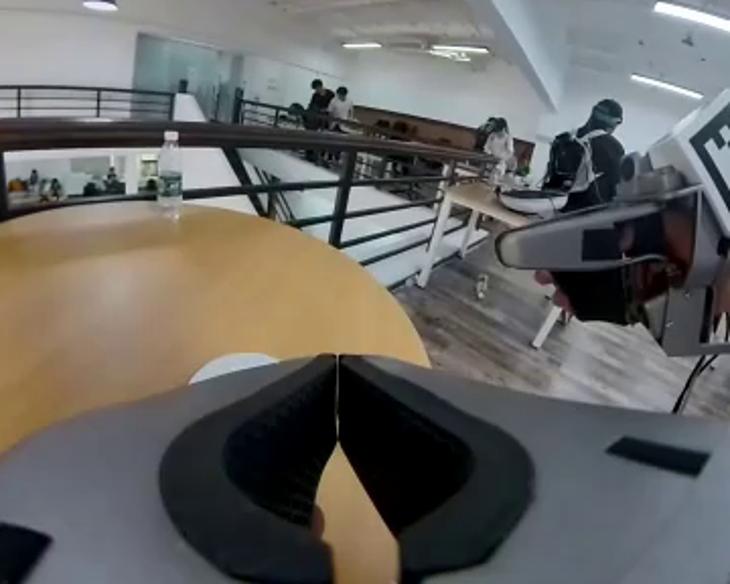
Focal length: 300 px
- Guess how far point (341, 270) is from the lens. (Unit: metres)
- 0.71 m.
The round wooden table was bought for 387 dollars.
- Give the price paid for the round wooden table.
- 387 dollars
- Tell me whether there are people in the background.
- Yes, there are people in the background.
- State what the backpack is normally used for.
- Carrying belongings on the back
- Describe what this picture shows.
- A gripper is held over a round wooden table beside a dark railing in a large indoor space, with another gripper device at the right and several people in the background.
